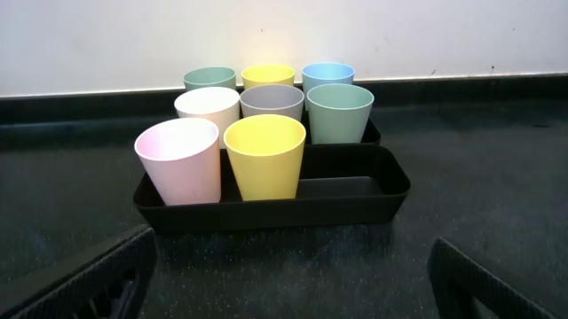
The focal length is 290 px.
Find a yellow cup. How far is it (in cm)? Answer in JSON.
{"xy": [264, 137], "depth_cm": 30.3}
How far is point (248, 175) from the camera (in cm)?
26.5
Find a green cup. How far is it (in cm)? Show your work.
Position in the image: (334, 114)
Edge pixels: (309, 113), (368, 113)
Apparent size = 368 − 309 = 59 px
Real size ≈ 6.9 cm
Distance = focal length × real size / apparent size = 290 × 6.9 / 59 = 33.9 cm
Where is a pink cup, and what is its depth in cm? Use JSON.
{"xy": [176, 146], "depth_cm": 30.0}
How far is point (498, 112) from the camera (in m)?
0.48
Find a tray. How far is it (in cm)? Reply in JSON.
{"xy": [353, 185], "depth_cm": 34.0}
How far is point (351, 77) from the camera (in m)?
0.40
